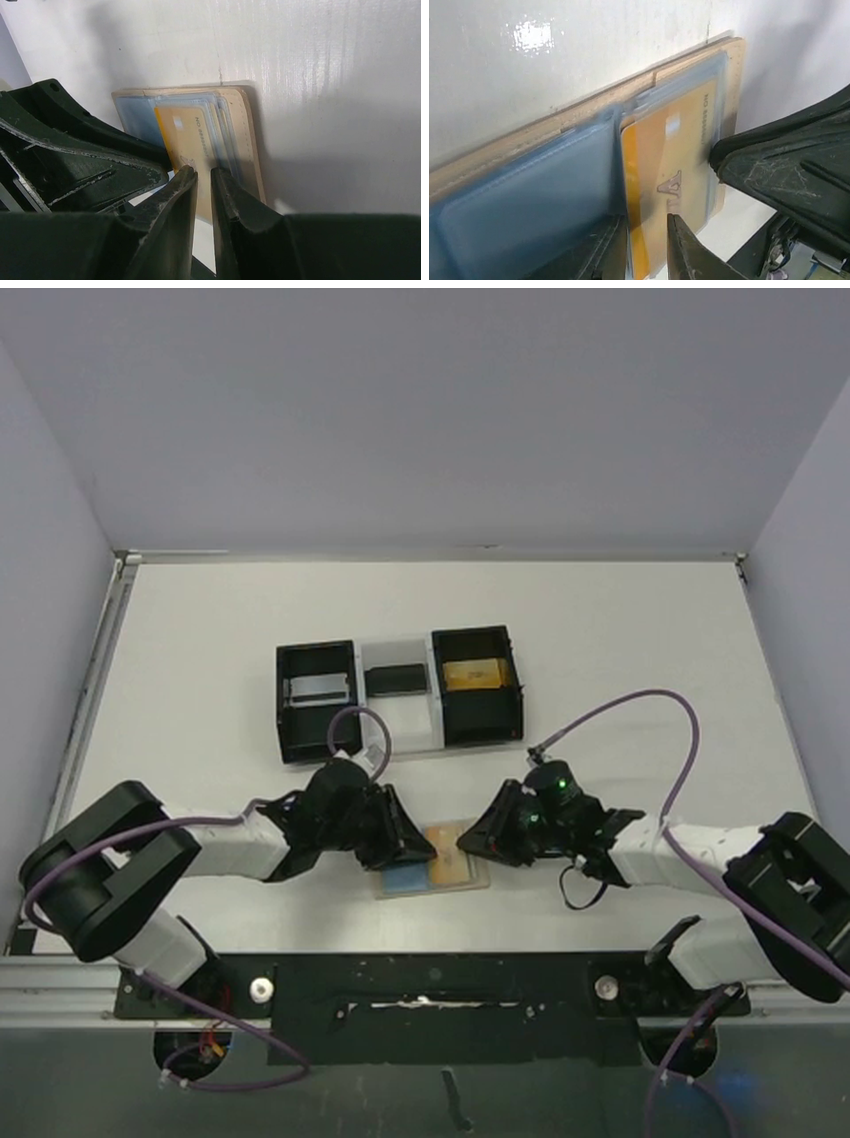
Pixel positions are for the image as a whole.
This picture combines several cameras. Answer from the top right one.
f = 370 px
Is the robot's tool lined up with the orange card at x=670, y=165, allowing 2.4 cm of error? yes
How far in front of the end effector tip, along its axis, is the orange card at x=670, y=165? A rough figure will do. 1 in
